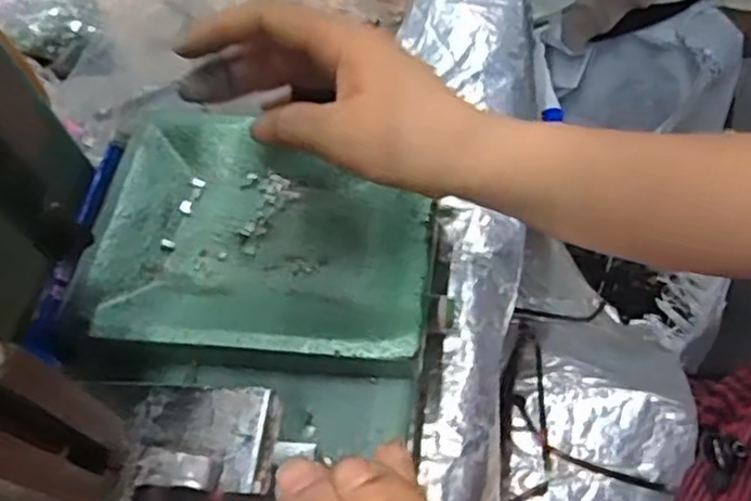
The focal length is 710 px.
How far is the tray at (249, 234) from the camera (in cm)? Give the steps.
Opposite edges: (82, 257), (428, 257)
Actual size ≈ 19.5 cm
Size in the image = 428 - 82 = 346 px
Depth = focal length * actual size / size in the image = 710 * 19.5 / 346 = 40.0 cm
